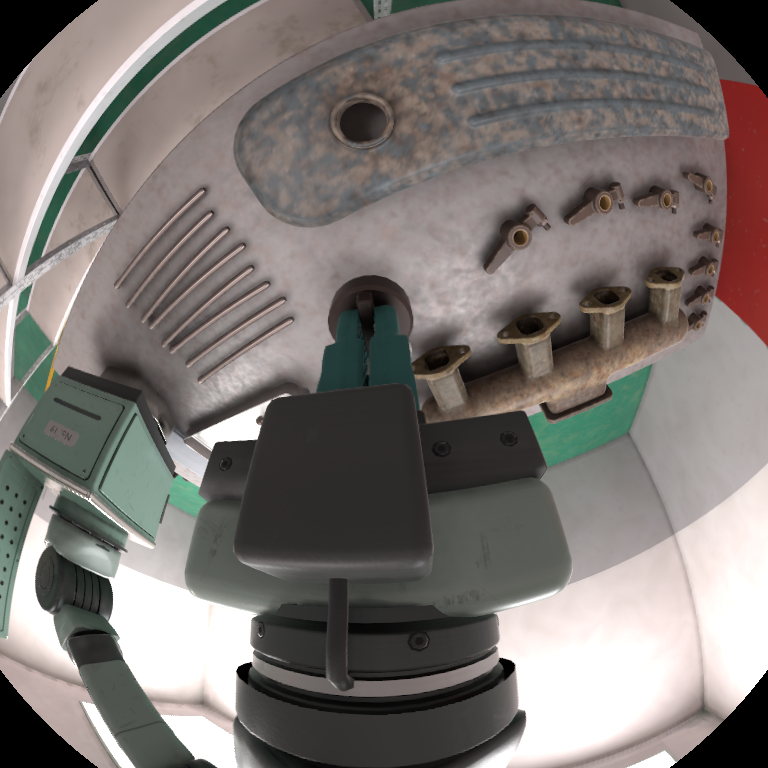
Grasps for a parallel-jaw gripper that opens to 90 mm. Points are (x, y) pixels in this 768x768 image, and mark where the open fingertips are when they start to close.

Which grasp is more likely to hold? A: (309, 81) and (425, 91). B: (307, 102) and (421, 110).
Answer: B

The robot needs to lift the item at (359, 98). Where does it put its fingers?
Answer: [[318, 134], [408, 112]]

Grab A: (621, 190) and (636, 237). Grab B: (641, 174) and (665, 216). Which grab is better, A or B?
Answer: B

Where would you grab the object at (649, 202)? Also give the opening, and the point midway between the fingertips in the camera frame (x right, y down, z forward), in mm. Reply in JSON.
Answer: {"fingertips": [[646, 212], [648, 178]], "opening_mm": 45, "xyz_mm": [321, -229, 189]}

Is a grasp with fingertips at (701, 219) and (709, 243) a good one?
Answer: Yes

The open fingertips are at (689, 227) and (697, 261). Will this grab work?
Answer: No

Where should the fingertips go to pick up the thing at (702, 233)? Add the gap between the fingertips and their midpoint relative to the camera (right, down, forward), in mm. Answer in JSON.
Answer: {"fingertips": [[702, 251], [703, 213]], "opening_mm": 68, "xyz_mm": [486, -230, 195]}

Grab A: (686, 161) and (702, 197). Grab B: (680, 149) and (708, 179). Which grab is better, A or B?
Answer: A

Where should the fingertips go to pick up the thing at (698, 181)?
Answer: [[690, 190], [696, 163]]

